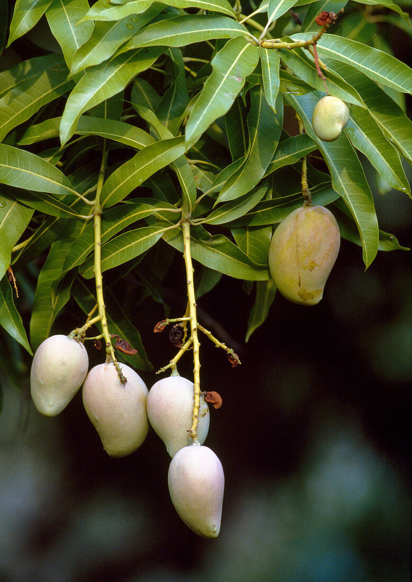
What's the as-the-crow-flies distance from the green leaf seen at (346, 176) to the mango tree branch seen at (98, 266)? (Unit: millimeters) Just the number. 303
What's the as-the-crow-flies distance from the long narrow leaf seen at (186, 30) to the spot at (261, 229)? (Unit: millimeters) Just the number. 263
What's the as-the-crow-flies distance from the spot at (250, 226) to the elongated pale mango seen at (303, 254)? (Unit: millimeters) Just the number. 100
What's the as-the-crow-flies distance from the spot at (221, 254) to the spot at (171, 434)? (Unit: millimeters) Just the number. 232
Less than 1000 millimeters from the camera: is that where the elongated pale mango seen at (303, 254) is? yes
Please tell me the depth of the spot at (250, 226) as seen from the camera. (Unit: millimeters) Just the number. 860
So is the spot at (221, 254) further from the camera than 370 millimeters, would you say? yes
